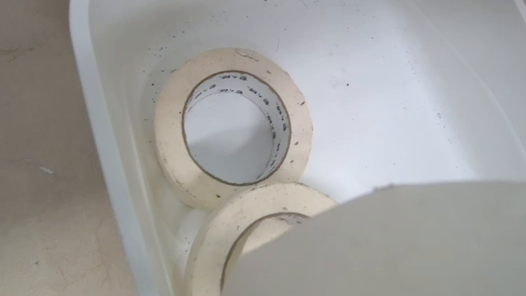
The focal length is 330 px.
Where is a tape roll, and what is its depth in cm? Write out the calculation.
Location: (225, 69)
Endpoints: (157, 148), (304, 98)
Apparent size = √((304 - 157)² + (148 - 98)²) = 155 px
Physical size ≈ 11.1 cm
Distance from the camera = focal length × physical size / apparent size = 330 × 11.1 / 155 = 23.6 cm
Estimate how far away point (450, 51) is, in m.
0.331
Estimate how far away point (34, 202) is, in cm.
22.9
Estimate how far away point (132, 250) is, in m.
0.155
